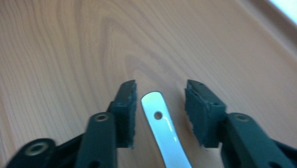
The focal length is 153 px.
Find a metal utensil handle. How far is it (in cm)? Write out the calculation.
Pixel: (164, 129)
Edges: (154, 136), (174, 128)
Apparent size = √((174 - 154)² + (136 - 128)²) = 22 px
Actual size ≈ 1.7 cm
Distance = focal length × actual size / apparent size = 153 × 1.7 / 22 = 11.8 cm
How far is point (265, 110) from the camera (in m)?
0.113
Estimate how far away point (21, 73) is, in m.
0.145
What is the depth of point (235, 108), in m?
0.116
